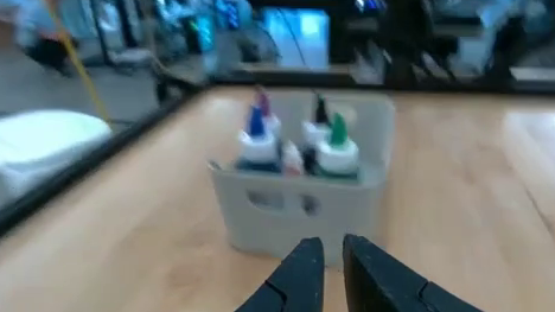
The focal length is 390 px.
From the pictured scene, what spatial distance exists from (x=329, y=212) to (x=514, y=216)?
200 mm

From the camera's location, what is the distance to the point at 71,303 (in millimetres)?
288

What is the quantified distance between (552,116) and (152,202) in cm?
57.6

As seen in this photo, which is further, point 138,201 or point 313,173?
point 138,201

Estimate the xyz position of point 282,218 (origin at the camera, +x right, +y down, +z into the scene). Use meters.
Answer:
(0.004, 0.048, 0.291)

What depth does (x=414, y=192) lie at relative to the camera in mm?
395

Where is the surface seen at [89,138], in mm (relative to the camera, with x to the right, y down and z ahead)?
(-558, -51, 1168)

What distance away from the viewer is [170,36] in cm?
430.2

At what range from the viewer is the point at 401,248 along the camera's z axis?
1.045 ft

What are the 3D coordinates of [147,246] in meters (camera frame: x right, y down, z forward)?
(-0.116, 0.081, 0.343)

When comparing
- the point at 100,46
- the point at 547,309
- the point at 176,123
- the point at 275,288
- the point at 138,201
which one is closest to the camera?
the point at 275,288

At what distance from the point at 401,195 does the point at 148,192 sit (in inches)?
10.75

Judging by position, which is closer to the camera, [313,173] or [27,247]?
[313,173]

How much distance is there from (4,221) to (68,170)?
0.327 ft

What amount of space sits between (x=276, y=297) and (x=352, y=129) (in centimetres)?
38.1

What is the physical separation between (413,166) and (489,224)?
0.123 metres

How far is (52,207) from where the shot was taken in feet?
1.359

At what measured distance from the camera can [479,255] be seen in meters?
0.303

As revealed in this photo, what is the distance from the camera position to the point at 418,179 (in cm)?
42.0

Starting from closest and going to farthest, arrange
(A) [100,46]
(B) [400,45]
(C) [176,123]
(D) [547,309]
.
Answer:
(D) [547,309]
(C) [176,123]
(B) [400,45]
(A) [100,46]

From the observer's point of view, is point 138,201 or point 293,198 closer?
point 293,198

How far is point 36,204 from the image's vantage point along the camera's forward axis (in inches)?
16.01

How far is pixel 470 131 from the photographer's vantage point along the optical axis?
53.0 centimetres
